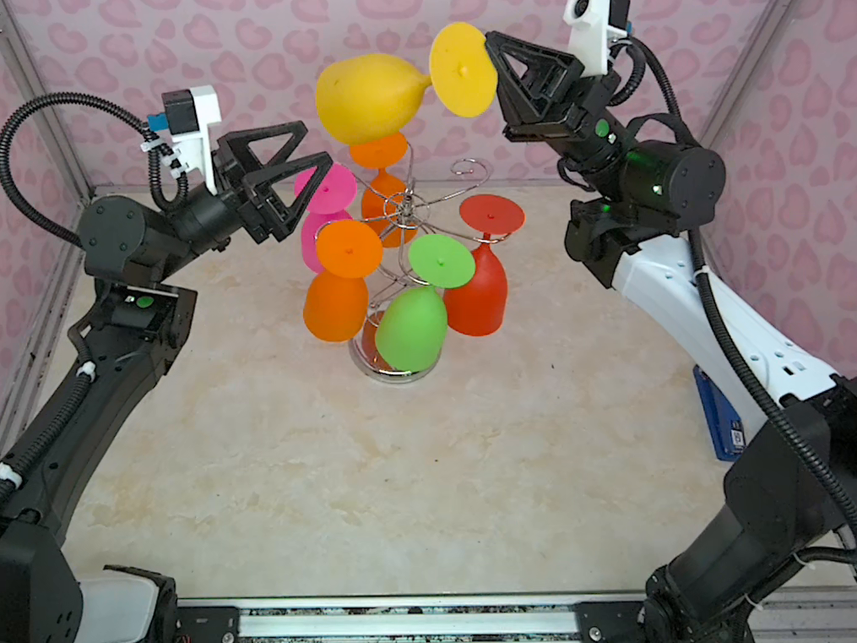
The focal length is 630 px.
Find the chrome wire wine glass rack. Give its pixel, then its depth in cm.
(402, 215), 76.0 cm
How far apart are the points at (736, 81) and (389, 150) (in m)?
0.67
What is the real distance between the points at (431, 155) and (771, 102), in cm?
56.8
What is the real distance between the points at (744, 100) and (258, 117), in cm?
84.2
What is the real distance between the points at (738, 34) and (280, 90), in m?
0.76
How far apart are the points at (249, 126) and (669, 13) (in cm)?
72.0
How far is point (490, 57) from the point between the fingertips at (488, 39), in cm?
1.4
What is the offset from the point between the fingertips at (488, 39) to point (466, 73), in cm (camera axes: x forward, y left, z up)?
-0.9, 2.0, -3.1
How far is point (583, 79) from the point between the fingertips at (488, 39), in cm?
9.1
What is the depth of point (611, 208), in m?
0.59
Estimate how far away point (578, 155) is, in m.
0.56
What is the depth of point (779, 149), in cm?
101.6
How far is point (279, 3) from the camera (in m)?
0.98
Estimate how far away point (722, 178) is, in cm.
51.4
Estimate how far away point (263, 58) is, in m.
1.05
